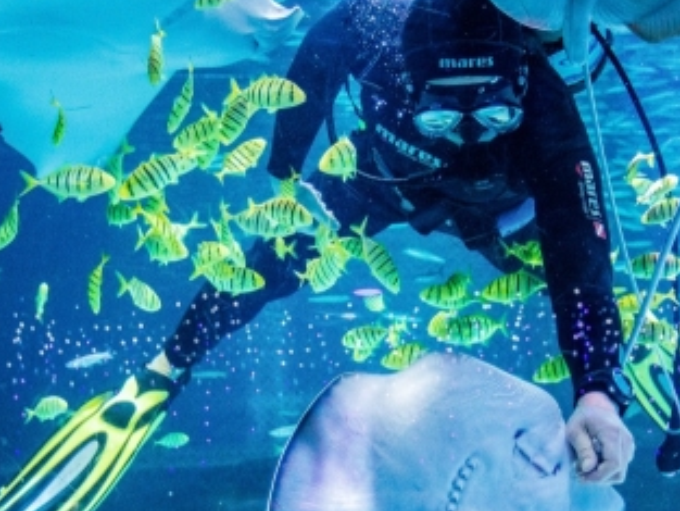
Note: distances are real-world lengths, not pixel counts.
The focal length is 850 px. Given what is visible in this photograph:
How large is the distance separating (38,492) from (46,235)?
12.4 meters

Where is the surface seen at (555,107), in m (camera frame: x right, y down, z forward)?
(0.68, -0.46, 2.71)

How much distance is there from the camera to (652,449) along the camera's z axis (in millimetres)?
10324

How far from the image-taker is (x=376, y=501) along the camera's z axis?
1.98m

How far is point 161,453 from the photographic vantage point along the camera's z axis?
12.1 m

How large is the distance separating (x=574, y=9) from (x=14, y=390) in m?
15.1

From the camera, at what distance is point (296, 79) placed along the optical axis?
366 cm

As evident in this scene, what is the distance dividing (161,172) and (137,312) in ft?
47.2

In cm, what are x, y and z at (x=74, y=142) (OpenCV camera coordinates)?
(-142, -60, 470)

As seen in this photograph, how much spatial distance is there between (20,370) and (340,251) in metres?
14.6

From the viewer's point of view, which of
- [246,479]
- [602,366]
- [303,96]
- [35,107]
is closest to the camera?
[602,366]

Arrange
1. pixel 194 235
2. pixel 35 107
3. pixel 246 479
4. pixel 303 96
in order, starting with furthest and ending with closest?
pixel 194 235
pixel 246 479
pixel 35 107
pixel 303 96

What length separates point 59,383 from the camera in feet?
55.4

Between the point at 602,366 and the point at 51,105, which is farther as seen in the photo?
the point at 51,105

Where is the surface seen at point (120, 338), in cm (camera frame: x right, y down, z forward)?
(-471, 179, 1852)

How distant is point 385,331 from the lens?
491 cm

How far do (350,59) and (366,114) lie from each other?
33 centimetres

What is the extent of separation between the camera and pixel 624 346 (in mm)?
2266

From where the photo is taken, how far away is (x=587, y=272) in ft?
8.02

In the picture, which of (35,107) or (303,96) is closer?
(303,96)

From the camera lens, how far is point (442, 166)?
3038 mm

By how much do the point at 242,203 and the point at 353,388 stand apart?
42.4 ft

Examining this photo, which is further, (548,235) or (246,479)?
(246,479)
